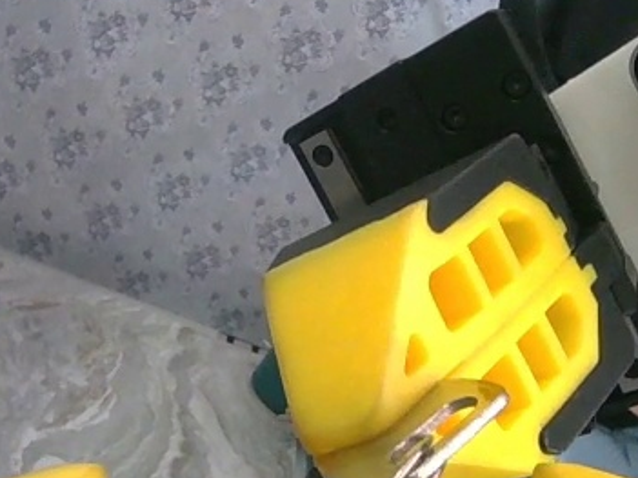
camera to the surface at (x=197, y=366) distance pls
Measure in inches. No need to be exact. Digits only.
27
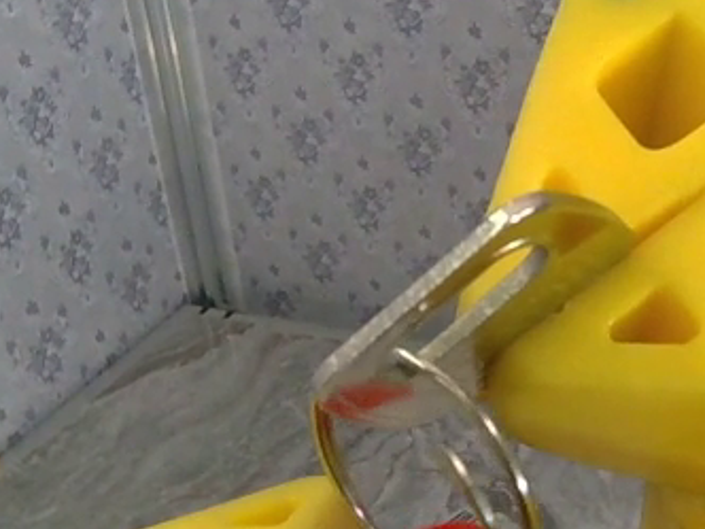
camera to the surface at (x=272, y=168) distance pls
Measure in inches. No need to be exact. Digits only.
33
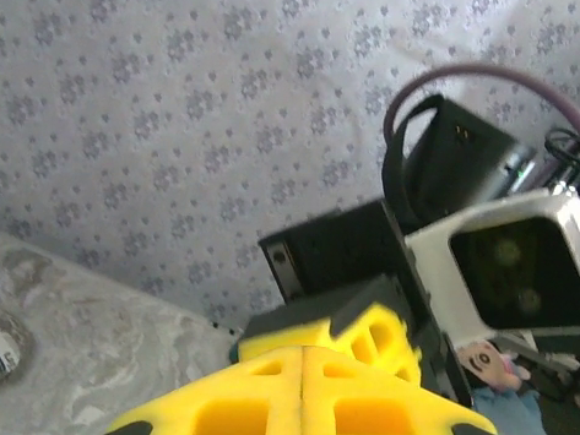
camera to the surface at (x=307, y=112) distance pls
Measure in inches. No need to be exact. Digits only.
28
